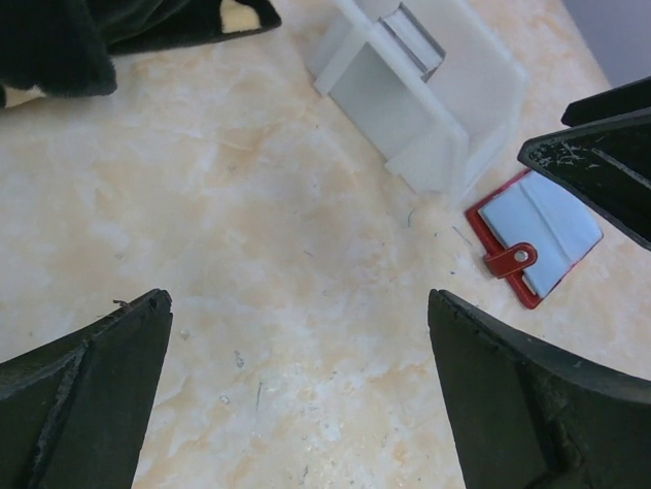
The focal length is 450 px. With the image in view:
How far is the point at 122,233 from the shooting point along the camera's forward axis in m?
0.271

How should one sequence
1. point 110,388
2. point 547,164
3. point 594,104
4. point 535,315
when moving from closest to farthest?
point 110,388 < point 547,164 < point 594,104 < point 535,315

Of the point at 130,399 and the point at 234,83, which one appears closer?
the point at 130,399

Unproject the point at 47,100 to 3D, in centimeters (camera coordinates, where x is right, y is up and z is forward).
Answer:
(-18.0, 9.3, 27.5)

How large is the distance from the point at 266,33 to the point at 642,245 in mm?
311

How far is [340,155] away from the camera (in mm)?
368

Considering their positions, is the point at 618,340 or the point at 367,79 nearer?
the point at 367,79

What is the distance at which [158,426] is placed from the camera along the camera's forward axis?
9.74 inches

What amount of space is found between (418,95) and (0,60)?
24.9 centimetres

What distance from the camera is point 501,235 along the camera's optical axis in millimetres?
408

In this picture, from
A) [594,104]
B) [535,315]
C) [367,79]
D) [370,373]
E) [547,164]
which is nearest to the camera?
[547,164]

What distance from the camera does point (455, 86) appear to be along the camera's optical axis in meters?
0.418

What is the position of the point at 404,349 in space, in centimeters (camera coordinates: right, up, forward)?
(5.8, -7.8, 33.8)

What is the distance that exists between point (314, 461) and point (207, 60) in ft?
0.979

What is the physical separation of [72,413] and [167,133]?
25.7 centimetres

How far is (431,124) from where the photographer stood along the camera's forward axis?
32.9 cm

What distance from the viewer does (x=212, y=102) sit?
329 millimetres

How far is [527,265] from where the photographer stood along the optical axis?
1.223 feet

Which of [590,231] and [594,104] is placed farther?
[590,231]

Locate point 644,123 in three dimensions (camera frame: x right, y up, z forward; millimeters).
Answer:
(137, 52, 198)

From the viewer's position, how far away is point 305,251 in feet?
1.067

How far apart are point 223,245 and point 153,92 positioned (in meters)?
0.122

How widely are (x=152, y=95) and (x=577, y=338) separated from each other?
16.62 inches
